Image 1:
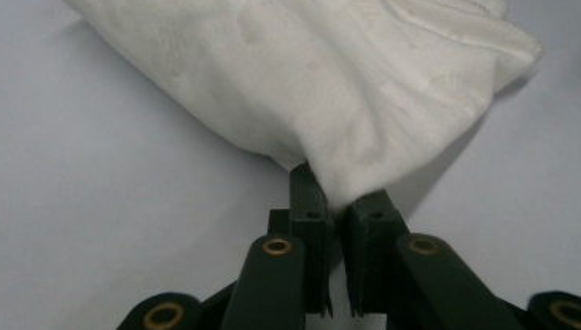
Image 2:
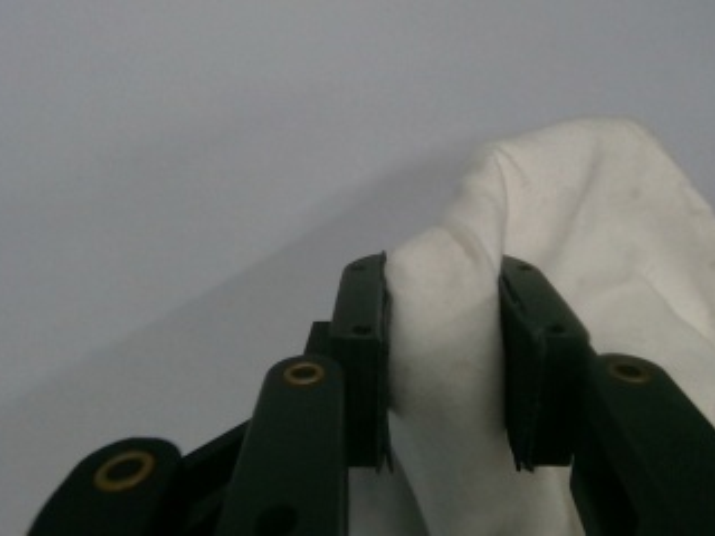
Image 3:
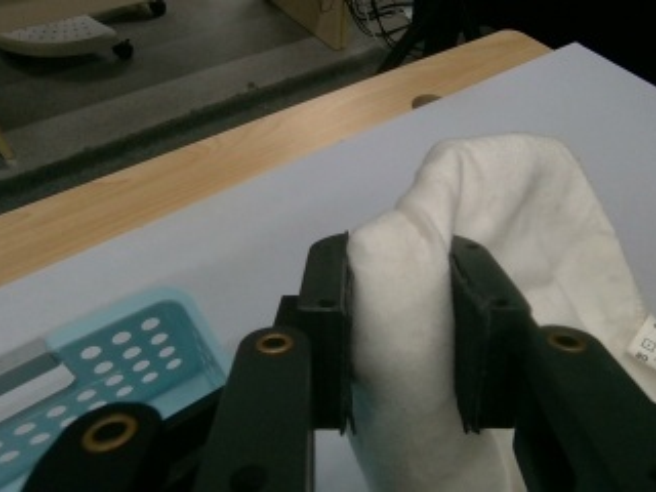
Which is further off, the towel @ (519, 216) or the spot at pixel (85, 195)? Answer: spot at pixel (85, 195)
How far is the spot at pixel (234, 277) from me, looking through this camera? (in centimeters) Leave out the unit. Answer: 33.9
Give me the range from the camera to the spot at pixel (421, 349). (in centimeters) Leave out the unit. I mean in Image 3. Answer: 8.7
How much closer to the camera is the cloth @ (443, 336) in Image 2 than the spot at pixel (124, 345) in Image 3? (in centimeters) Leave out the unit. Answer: 14.9
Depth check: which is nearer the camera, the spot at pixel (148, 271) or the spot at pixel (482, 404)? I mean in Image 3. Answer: spot at pixel (482, 404)
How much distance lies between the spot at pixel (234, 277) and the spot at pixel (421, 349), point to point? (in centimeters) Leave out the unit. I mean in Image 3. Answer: 26.7
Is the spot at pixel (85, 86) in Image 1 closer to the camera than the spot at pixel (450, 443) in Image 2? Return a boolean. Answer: False
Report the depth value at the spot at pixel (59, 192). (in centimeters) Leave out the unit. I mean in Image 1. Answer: 11.6
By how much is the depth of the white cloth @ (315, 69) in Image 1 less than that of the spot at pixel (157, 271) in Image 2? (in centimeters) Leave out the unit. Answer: 4.8
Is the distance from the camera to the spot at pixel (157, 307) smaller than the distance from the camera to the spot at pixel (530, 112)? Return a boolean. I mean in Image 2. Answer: True
